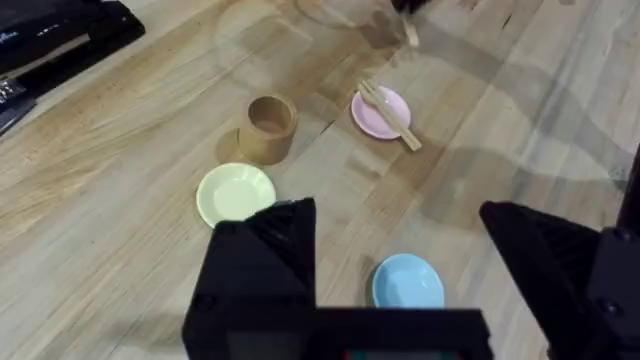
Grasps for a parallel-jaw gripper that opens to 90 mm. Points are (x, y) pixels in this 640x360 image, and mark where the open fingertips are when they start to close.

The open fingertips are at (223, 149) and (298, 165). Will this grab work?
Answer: No

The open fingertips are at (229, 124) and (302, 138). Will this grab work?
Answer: Yes

